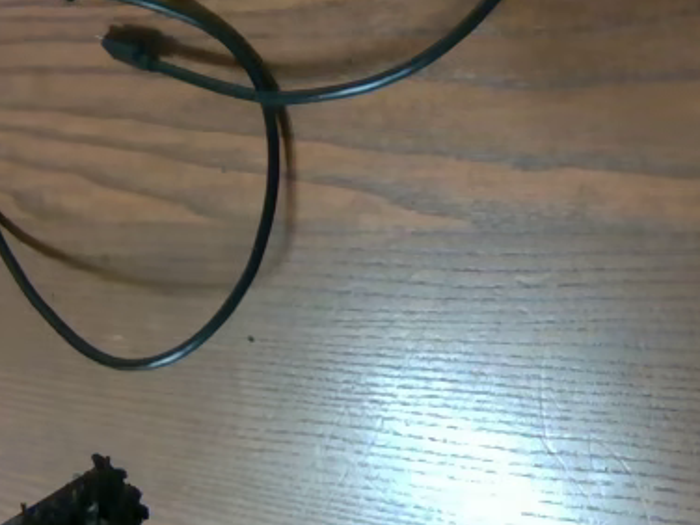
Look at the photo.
Input: I'd like the distance from the camera to the surface at 652,159. A rough figure will do.
Output: In this image, the depth of the surface at 652,159 is roughly 0.18 m.
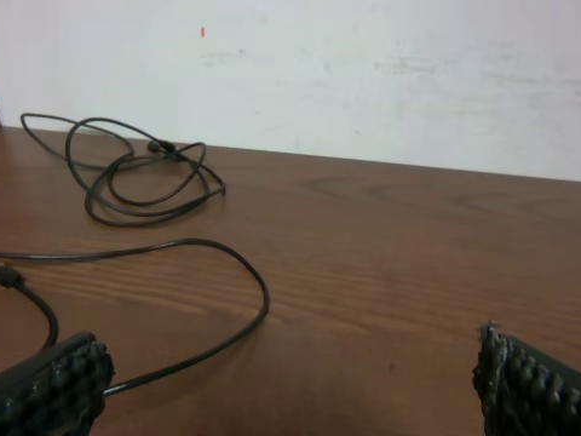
Input: I'd like the distance from the camera to the surface at 580,177. A rough figure will do.
Output: In this image, the depth of the surface at 580,177 is roughly 0.59 m.
